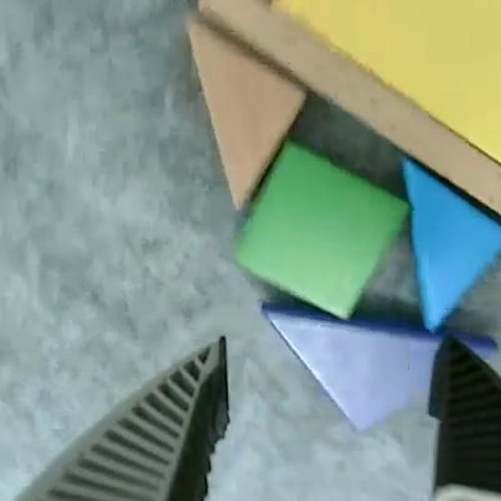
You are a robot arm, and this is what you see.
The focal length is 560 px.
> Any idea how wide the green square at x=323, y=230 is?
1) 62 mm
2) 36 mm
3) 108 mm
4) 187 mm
2)
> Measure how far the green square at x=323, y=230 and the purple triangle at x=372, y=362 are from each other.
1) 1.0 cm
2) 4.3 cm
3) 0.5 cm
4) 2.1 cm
2)
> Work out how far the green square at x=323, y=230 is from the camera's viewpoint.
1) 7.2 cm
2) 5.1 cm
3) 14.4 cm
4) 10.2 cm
3)
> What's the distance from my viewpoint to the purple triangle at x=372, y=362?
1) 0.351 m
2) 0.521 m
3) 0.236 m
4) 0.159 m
4)
